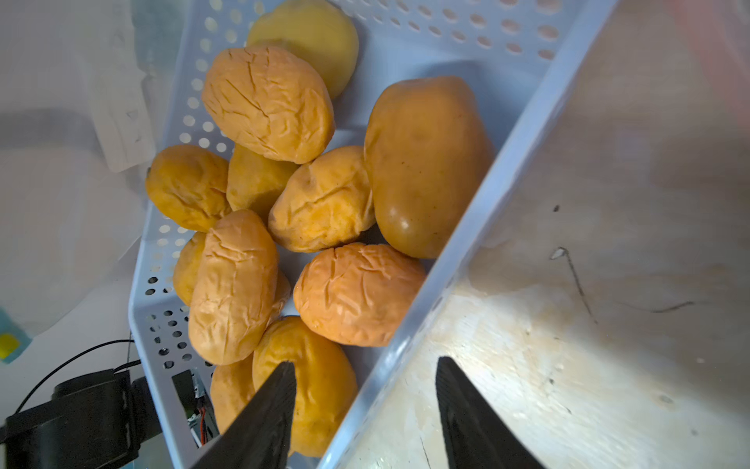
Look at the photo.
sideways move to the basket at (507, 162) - 4 cm right
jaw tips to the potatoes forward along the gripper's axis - 5 cm
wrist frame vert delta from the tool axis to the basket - 7 cm up
